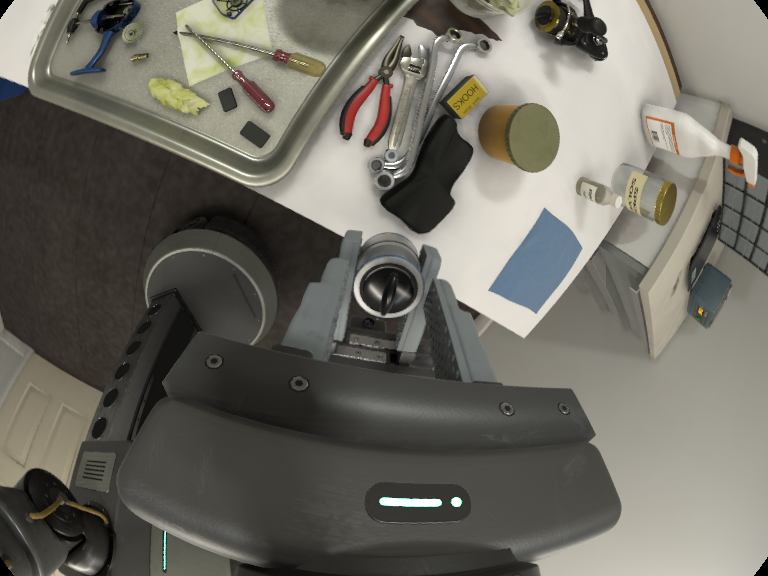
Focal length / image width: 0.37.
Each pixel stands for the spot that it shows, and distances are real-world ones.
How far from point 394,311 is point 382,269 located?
25mm

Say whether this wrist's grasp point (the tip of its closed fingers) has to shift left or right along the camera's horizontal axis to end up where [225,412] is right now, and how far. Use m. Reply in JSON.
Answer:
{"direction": "left", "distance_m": 0.034}

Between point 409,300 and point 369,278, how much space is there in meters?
0.024

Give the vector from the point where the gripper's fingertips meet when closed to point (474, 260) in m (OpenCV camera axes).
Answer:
(0.133, -0.039, 0.254)

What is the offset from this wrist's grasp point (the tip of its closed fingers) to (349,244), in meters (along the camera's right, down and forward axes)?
(-0.022, -0.023, 0.005)

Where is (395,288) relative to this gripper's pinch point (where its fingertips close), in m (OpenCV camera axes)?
(0.004, 0.002, -0.015)

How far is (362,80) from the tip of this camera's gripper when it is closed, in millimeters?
236

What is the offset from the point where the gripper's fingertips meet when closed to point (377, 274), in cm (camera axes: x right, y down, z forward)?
(-0.5, -0.5, -1.3)

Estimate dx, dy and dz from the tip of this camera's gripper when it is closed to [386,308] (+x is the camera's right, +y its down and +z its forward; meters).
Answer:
(-0.001, 0.012, -0.012)

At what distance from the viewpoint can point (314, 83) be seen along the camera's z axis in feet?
0.755

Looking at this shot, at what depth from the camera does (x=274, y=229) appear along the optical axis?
103.5cm

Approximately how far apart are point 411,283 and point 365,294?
2.4 centimetres

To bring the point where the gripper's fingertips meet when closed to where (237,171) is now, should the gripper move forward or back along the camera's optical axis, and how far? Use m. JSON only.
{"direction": "forward", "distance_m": 0.085}

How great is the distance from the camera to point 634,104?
1.016 feet

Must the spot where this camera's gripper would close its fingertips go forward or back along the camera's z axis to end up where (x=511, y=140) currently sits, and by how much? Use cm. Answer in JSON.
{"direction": "forward", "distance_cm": 9.5}

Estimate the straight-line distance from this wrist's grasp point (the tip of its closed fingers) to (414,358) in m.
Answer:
0.073

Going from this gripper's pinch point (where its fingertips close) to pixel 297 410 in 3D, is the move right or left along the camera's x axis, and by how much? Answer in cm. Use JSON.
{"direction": "left", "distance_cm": 1.9}

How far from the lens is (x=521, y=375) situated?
4.035ft

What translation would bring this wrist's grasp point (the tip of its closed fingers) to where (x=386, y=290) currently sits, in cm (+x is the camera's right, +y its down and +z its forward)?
(-0.1, 0.3, -1.5)

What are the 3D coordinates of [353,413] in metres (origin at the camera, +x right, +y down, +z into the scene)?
(-0.006, 0.026, 0.054)
